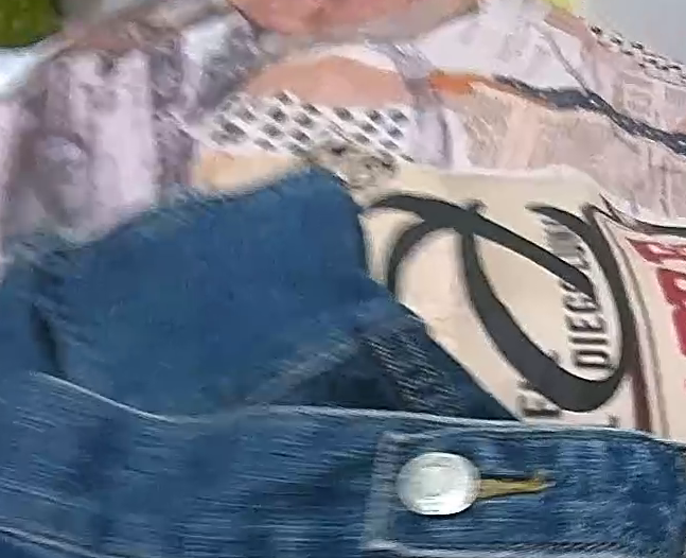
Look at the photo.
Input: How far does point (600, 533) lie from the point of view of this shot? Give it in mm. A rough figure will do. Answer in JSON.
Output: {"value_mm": 132}
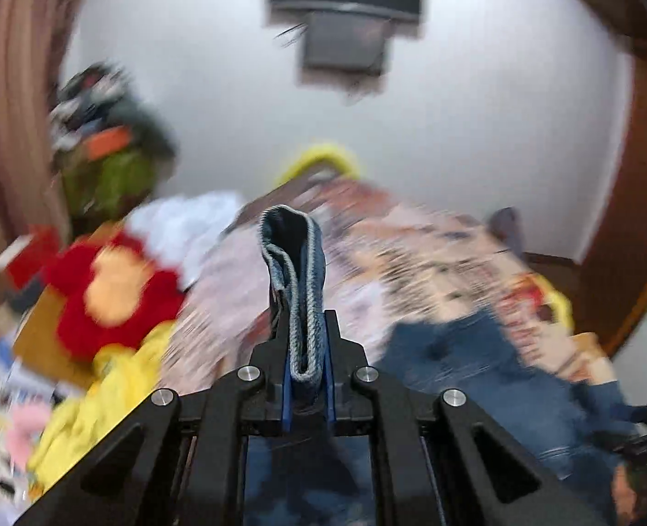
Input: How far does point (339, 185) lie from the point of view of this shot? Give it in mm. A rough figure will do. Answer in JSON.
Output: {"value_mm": 753}
